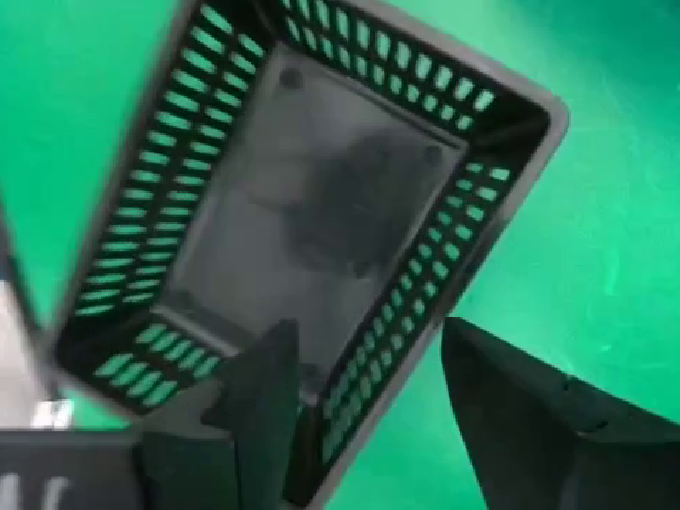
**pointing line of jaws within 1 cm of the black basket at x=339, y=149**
no

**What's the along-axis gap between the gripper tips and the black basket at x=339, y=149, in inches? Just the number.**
3.7

